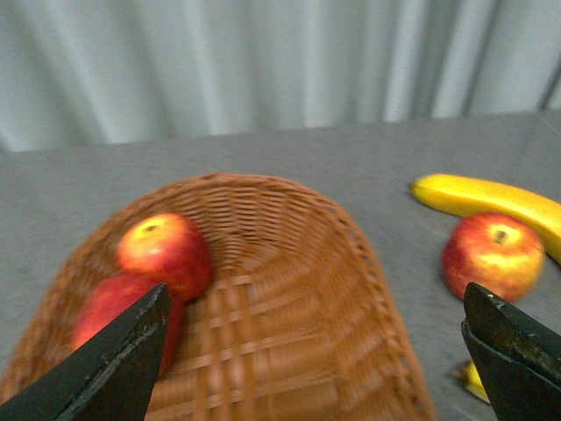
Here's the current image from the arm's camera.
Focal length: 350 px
Q1. If you packed items into a bag while scanning the picture left to right, would the long curved yellow banana at 457,195 go in after the red apple at 117,291?
A) no
B) yes
A1. B

Q2. Suppose the lens faces north horizontally: is the red apple at 117,291 more to the west or east of the image centre?
A) east
B) west
A2. B

Q3. If a background remover erased everything farther away than the nearer of the long curved yellow banana at 457,195 and the red apple at 117,291, would the long curved yellow banana at 457,195 survive?
A) no
B) yes
A3. A

Q4. To make the red apple at 117,291 as far from the camera as the long curved yellow banana at 457,195, which way would the red apple at 117,291 need to move, toward the camera or away from the camera?
A) toward the camera
B) away from the camera
A4. B

Q5. Relative to the long curved yellow banana at 457,195, is steering to the left a move toward or away from it?
A) away from
B) toward
A5. A

